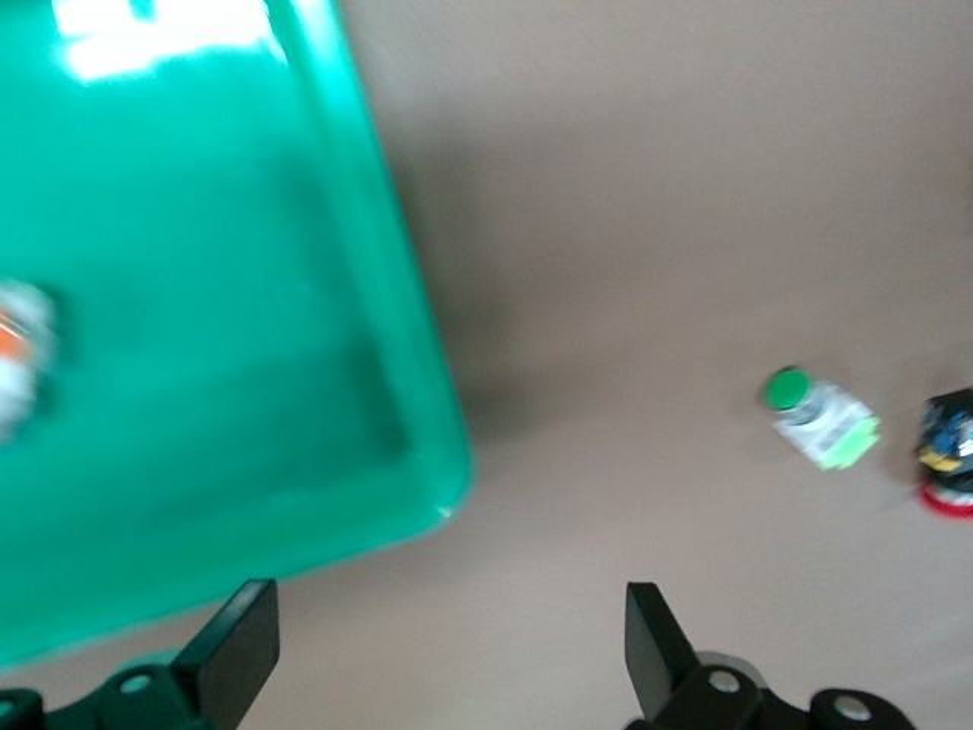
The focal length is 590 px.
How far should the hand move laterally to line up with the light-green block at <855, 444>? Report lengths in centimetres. 21.2 cm to the right.
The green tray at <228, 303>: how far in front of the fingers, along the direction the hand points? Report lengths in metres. 0.093 m.
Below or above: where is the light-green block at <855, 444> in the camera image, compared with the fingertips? Above.
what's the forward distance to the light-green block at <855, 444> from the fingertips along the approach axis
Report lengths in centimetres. 16.2 cm.
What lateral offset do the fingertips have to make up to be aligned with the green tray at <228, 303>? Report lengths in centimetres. 10.2 cm to the left.
